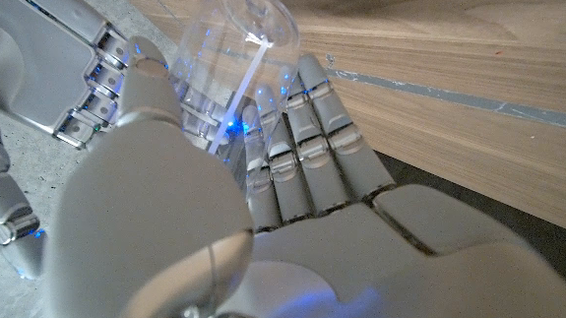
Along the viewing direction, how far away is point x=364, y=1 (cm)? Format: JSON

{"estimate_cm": 21}

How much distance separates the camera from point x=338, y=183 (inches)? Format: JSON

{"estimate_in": 4}

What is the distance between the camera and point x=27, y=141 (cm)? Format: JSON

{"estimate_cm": 55}

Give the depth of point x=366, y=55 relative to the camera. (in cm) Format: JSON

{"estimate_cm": 27}

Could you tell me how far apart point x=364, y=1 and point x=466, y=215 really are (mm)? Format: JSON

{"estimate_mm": 208}

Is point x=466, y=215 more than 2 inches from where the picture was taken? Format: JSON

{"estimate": true}

